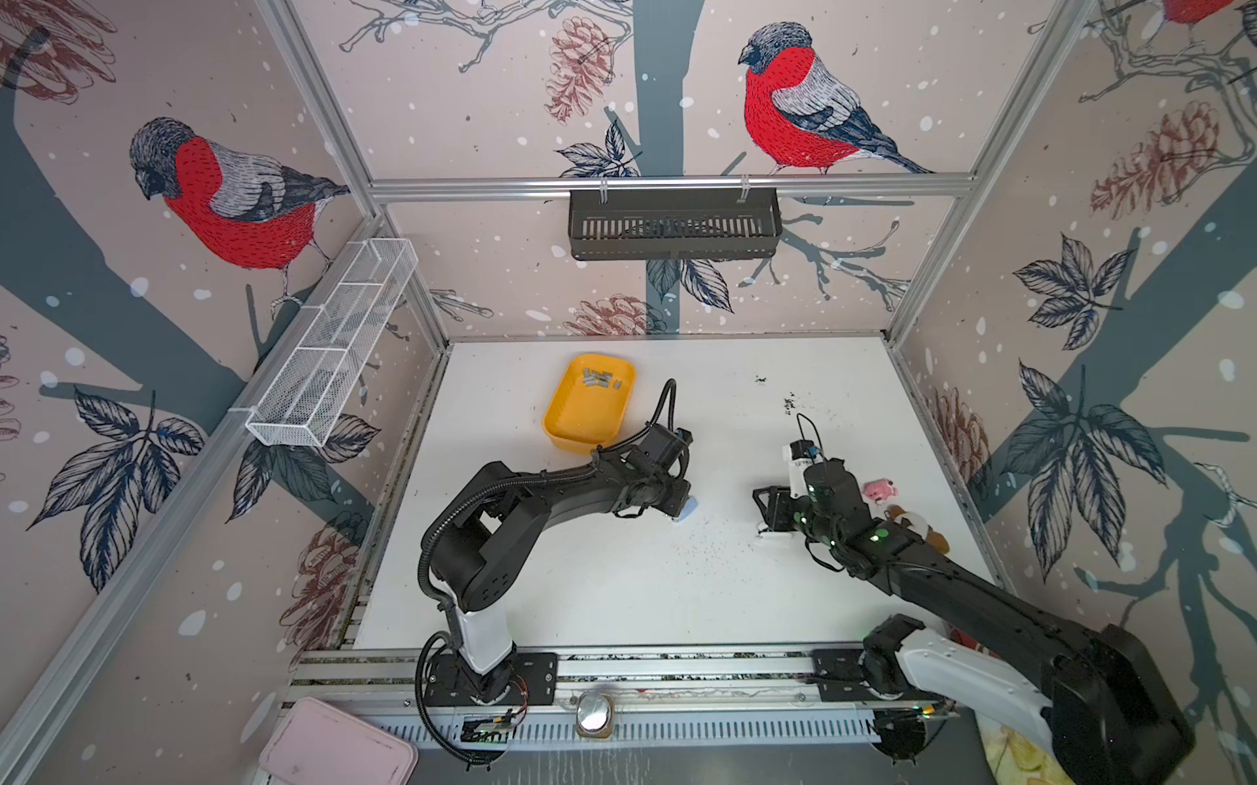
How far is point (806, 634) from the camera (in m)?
0.797
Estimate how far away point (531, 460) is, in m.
1.013
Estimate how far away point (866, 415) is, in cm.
107.2
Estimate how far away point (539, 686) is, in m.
0.738
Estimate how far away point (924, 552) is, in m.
0.584
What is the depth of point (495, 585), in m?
0.488
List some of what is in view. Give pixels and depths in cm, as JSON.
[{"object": "aluminium base rail", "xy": [799, 695], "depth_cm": 73.2}, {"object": "staple strips in tray", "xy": [590, 377], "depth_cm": 114.7}, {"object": "white wire mesh shelf", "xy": [330, 337], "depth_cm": 80.1}, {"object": "silver round knob", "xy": [594, 708], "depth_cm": 63.0}]
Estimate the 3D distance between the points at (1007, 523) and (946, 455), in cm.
20.0
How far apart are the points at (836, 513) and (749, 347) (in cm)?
65.4
